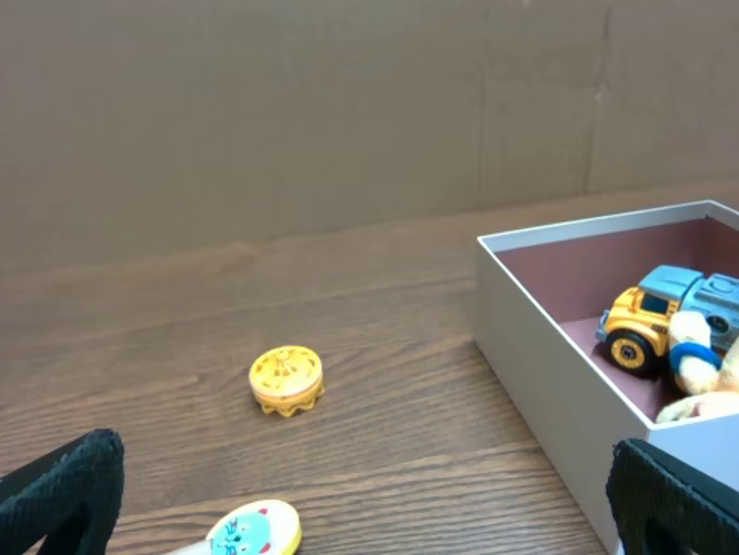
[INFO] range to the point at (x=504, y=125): 23.1 in.
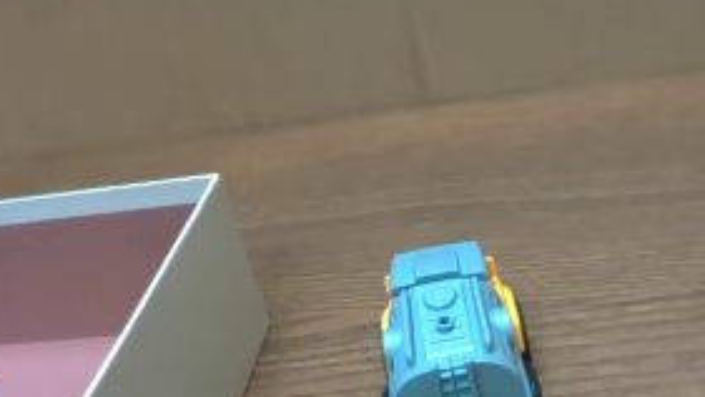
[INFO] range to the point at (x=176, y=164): 25.8 in.
